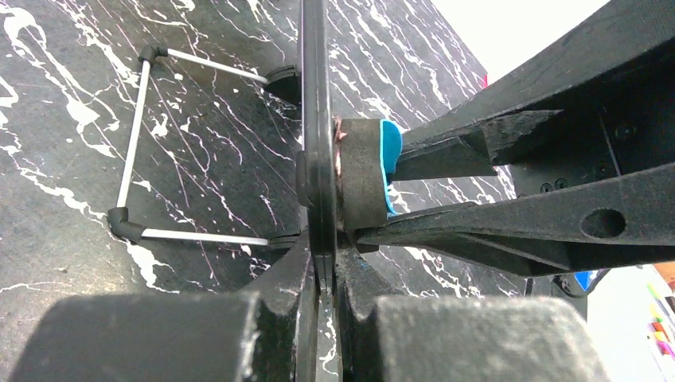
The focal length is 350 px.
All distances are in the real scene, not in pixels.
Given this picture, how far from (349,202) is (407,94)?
16.19 inches

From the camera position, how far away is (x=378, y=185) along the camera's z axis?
0.110m

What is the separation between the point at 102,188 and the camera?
21.6 cm

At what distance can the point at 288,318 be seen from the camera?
0.056m

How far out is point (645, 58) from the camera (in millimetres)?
90

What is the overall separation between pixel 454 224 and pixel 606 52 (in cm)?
6.4

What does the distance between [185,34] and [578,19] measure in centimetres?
69.6

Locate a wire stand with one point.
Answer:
(133, 142)

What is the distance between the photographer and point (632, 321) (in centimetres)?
62.8

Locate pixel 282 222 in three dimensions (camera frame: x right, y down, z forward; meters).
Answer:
(-0.040, 0.023, 0.283)

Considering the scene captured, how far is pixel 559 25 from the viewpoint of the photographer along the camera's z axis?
646 millimetres

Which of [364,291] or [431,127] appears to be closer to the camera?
[364,291]

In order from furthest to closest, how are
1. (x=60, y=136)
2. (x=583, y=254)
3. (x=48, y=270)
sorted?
(x=60, y=136) → (x=48, y=270) → (x=583, y=254)

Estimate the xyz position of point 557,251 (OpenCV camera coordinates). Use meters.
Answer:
(0.083, 0.021, 0.124)

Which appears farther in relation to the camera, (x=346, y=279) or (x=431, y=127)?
(x=431, y=127)

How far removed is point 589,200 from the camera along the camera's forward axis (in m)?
0.093

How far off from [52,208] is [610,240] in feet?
0.849

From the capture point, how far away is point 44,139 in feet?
0.682
